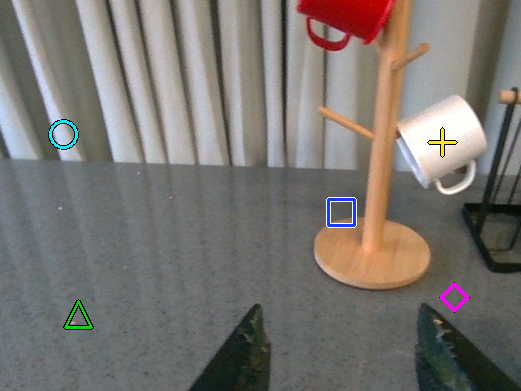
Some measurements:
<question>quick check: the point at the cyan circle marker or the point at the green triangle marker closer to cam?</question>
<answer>The point at the green triangle marker.</answer>
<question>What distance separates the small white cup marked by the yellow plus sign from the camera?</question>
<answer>0.404 m.</answer>
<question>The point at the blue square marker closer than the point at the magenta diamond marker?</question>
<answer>No.</answer>
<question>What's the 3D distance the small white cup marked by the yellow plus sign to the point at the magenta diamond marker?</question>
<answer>0.155 m.</answer>
